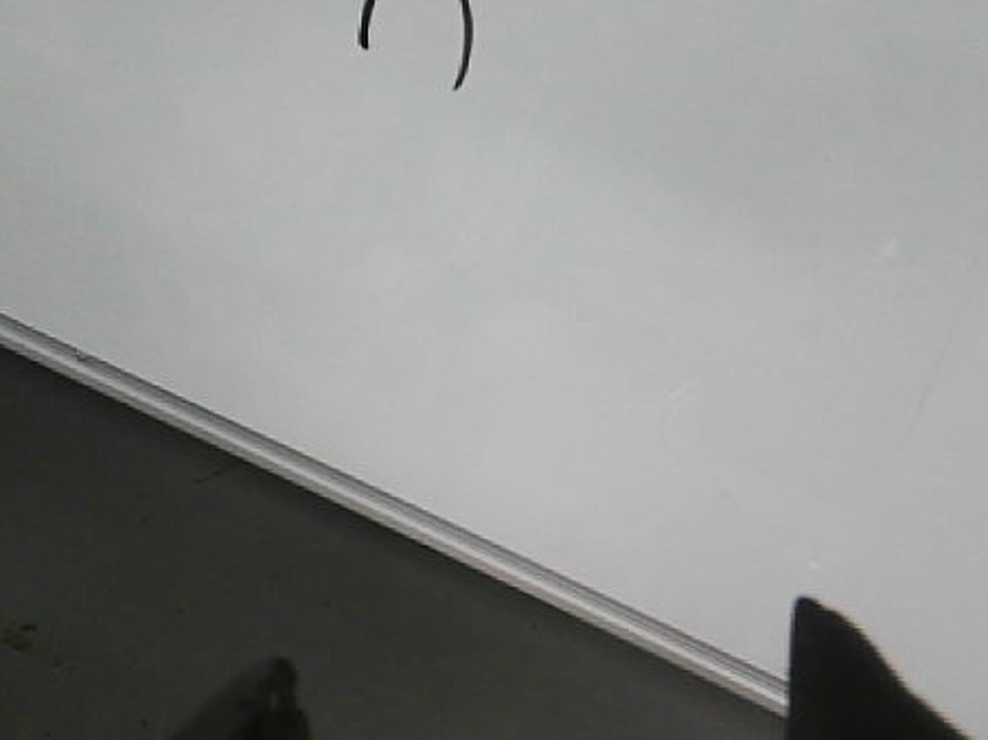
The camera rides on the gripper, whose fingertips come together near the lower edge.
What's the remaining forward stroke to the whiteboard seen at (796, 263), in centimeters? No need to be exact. 28 centimeters
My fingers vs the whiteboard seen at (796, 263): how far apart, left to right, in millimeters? 87 millimeters right
